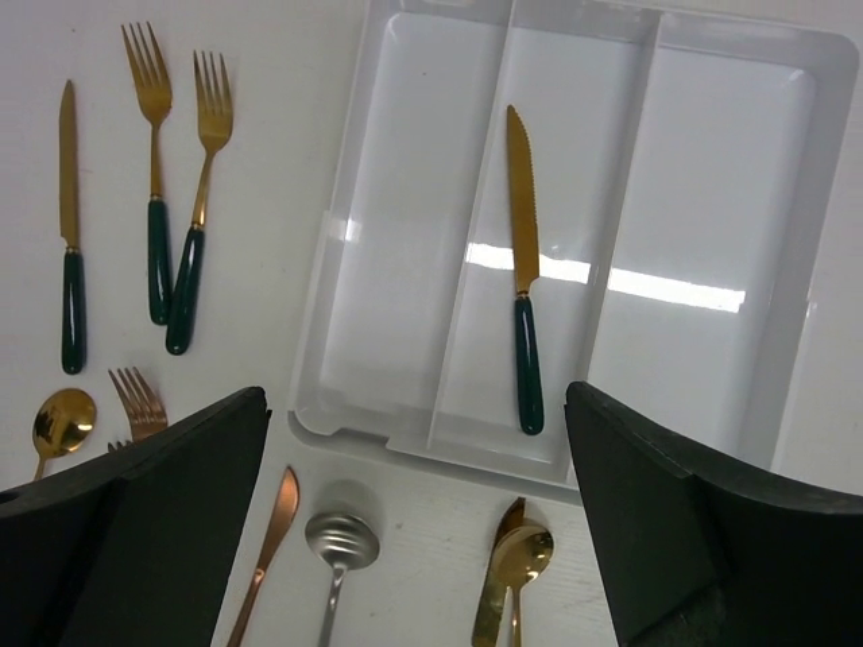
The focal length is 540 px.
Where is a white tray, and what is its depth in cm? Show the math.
Position in the image: (684, 131)
Edges: (333, 193), (808, 284)
Apparent size = √((808 − 333)² + (284 − 193)²) = 484 px
Real size ≈ 27.5 cm
Depth = focal length × real size / apparent size = 540 × 27.5 / 484 = 30.7 cm
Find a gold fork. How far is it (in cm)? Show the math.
Position in the image: (213, 93)
Edges: (188, 347), (215, 62)
Apparent size = √((215 − 188)² + (347 − 62)²) = 286 px
Real size ≈ 18.6 cm
Depth = focal length × real size / apparent size = 540 × 18.6 / 286 = 35.1 cm
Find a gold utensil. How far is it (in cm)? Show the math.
Position in the image: (64, 421)
Edges: (38, 414), (74, 450)
Apparent size = √((74 − 38)² + (450 − 414)²) = 51 px
Real size ≈ 3.6 cm
Depth = focal length × real size / apparent size = 540 × 3.6 / 51 = 38.1 cm
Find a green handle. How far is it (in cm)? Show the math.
Position in the image: (531, 417)
Edges: (523, 297), (532, 434)
Apparent size = √((532 − 523)² + (434 − 297)²) = 137 px
Real size ≈ 8.2 cm
Depth = focal length × real size / apparent size = 540 × 8.2 / 137 = 32.3 cm
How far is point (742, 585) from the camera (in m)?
0.06
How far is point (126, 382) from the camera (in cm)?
35.8
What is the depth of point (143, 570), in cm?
8.6
